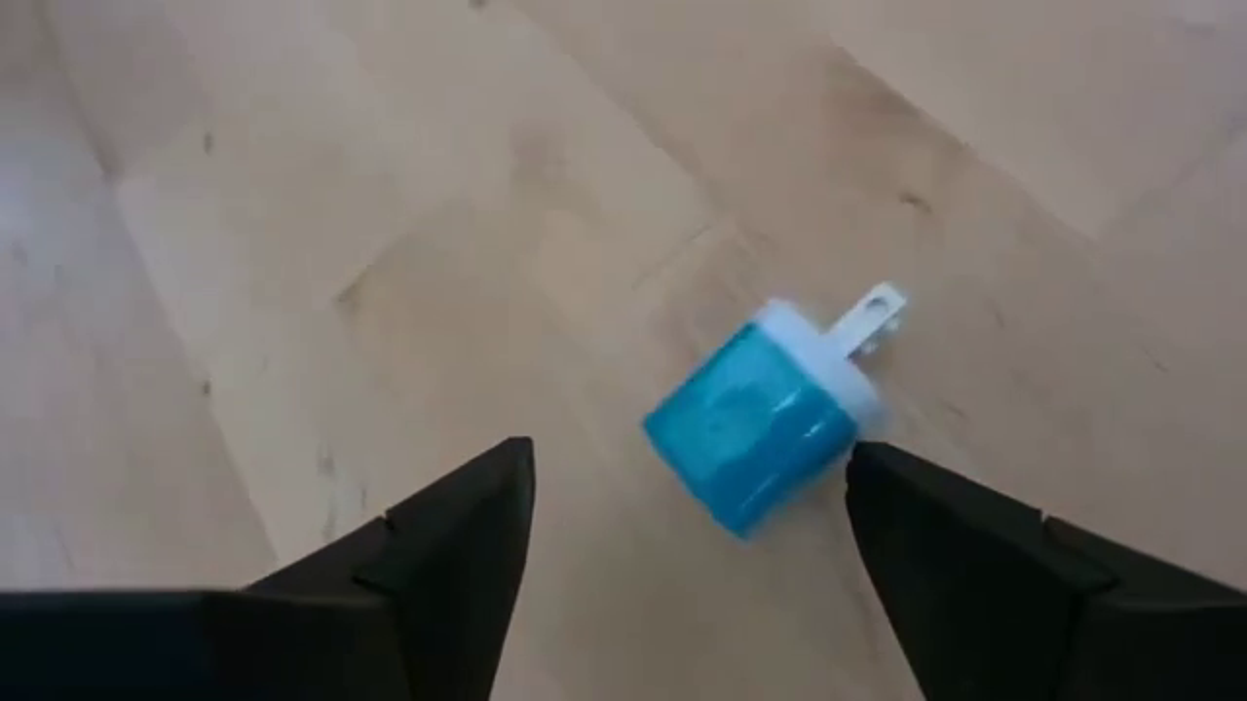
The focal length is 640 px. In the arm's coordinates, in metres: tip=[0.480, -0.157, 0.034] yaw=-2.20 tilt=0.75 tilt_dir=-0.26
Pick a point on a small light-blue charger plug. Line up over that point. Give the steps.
Small light-blue charger plug: at (745, 433)
Going straight down, the gripper lands at: (689, 464)
Offset right in the picture ≈ 0.010 m
Offset up in the picture ≈ 0.003 m
Picture right, in the arm's axes = (cos(yaw), sin(yaw)) = (cos(-2.20), sin(-2.20)) = (-0.589, -0.808)
Picture up, in the arm's axes = (-sin(yaw), cos(yaw)) = (0.808, -0.589)
Move = offset right × picture right + offset up × picture up = 0.010 × (-0.589, -0.808) + 0.003 × (0.808, -0.589) = (-0.003, -0.010) m
Target = tip + move = (0.480, -0.157) + (-0.003, -0.010) = (0.477, -0.167) m
Length of the move = √((-0.003)² + (-0.010)²) = 0.010 m
Lined up already (within 0.02 m)? 0.010 < 0.02, so yes
